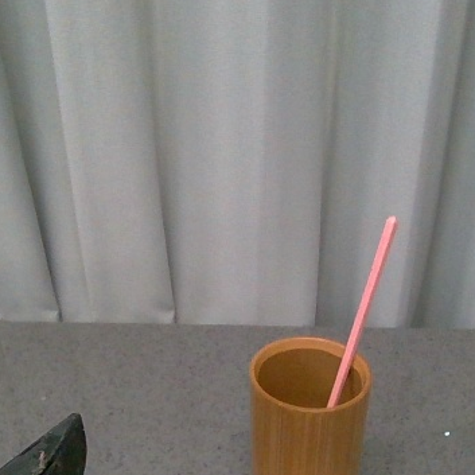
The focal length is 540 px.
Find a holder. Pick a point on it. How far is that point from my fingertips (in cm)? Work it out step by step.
Where the fingertips would meet: pixel (292, 428), depth ≈ 10.0 cm
Holder: pixel (308, 451), depth ≈ 34.8 cm
Forward = object depth - fingertip depth = 34.8 - 10.0 = 24.8 cm
Right of the fingertips ≈ 3.0 cm
Down from the fingertips ≈ 7.1 cm
Straight-line distance = √(forward² + right² + down²) = √(24.8² + 3.0² + 7.1²) = 26.0 cm
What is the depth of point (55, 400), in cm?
53.3
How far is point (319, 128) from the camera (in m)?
0.547
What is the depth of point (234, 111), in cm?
52.7
